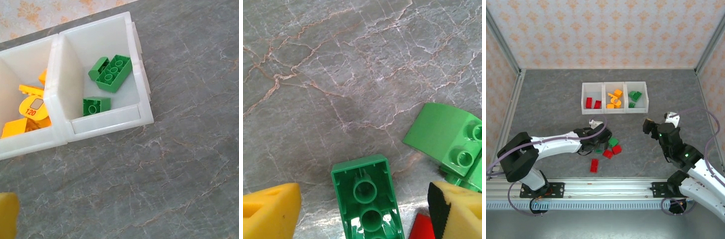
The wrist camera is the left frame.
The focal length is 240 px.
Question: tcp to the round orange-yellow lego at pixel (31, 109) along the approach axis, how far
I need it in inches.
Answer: 10.2 inches

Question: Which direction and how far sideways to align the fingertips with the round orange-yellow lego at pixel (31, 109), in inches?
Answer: 6.4 inches left

